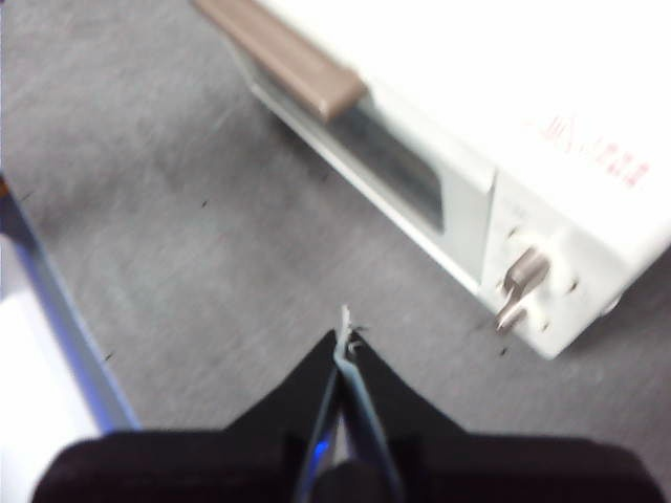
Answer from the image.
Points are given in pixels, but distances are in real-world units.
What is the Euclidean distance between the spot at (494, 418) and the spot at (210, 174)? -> 33.6 cm.
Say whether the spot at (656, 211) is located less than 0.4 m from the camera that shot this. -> Yep.
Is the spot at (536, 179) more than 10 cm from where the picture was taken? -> Yep.
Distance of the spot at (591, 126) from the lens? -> 18.7 cm.
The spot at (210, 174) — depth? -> 46.9 cm.
